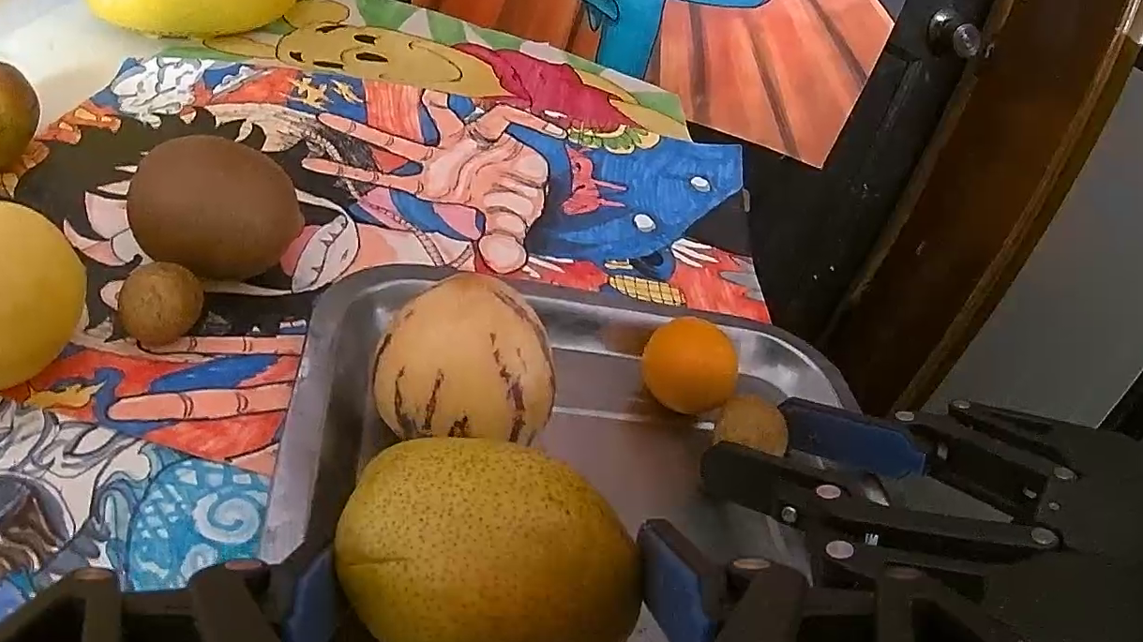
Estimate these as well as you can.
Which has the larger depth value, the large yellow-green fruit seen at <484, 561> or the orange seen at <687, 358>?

the orange

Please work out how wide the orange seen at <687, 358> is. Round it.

approximately 3 cm

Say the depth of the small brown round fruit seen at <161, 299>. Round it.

approximately 20 cm

